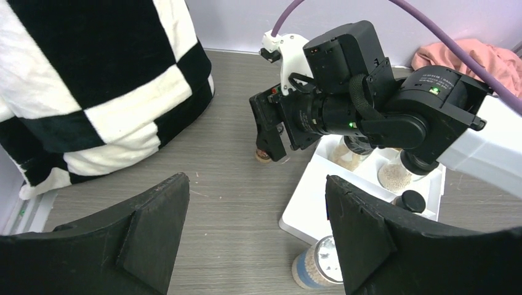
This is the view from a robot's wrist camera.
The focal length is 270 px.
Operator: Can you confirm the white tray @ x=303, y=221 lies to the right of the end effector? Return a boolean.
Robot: true
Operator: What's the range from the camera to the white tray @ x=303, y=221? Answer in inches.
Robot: 18.6 inches
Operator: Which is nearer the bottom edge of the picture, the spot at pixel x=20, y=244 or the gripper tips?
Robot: the spot at pixel x=20, y=244
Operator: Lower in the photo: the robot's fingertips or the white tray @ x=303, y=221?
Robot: the white tray @ x=303, y=221
